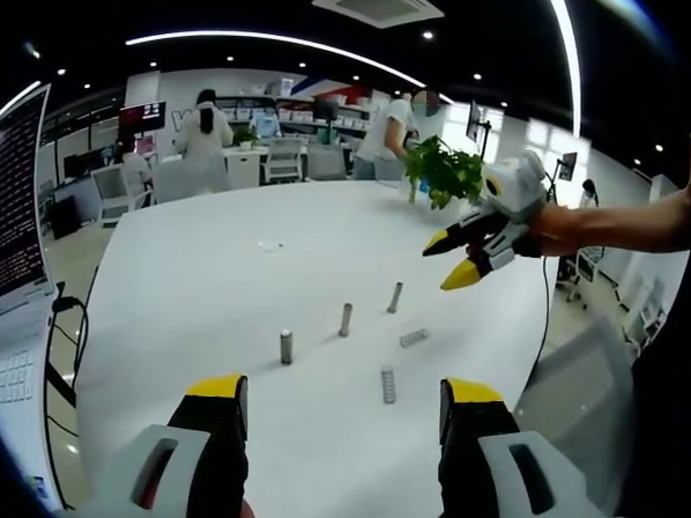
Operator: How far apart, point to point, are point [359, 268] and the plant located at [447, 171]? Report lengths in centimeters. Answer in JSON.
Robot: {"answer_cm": 53.4}
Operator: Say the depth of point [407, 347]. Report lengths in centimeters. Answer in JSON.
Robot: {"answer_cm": 34.9}
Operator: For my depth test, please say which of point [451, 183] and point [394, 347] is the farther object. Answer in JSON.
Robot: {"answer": "point [451, 183]"}
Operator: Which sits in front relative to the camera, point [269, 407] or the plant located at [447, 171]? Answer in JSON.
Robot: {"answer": "point [269, 407]"}
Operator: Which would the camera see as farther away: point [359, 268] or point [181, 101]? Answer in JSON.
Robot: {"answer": "point [181, 101]"}
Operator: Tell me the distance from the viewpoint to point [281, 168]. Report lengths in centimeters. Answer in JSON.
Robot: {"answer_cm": 291.4}
